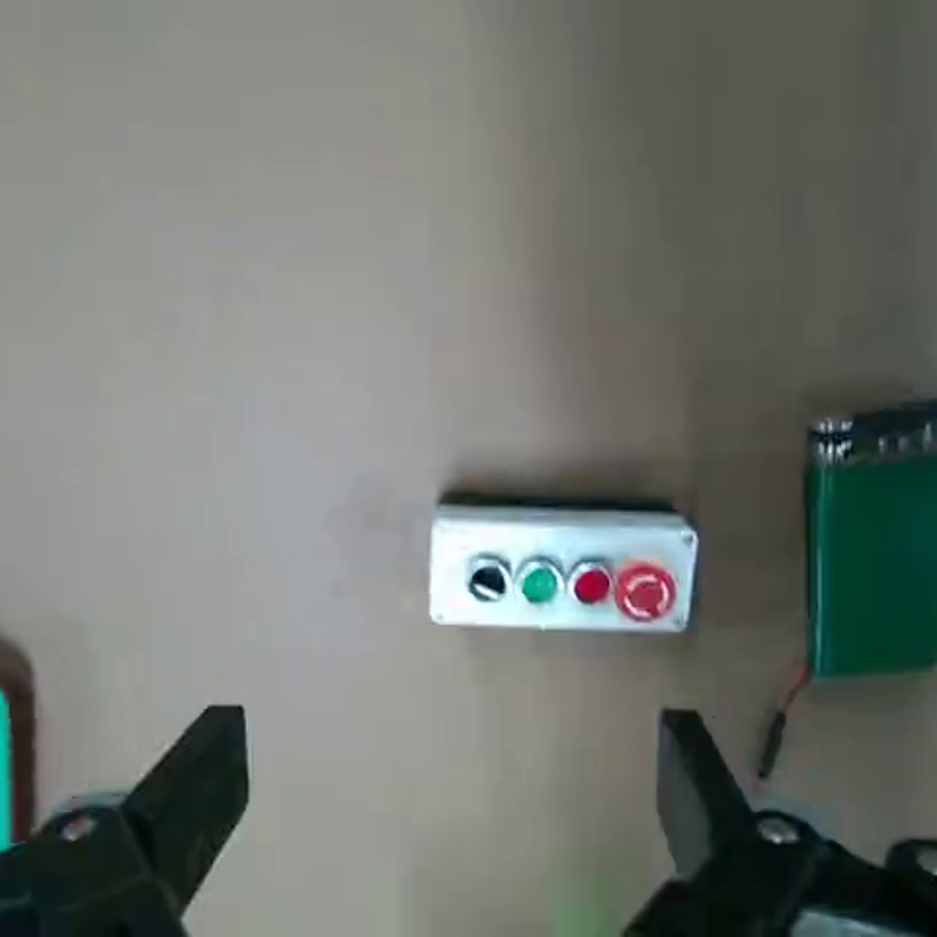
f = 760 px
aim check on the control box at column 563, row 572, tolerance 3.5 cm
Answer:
No.
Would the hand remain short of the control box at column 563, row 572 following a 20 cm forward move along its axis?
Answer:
Yes.
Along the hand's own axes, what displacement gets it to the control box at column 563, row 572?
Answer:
Right 4.5 cm, down 5.1 cm, forward 32.7 cm.
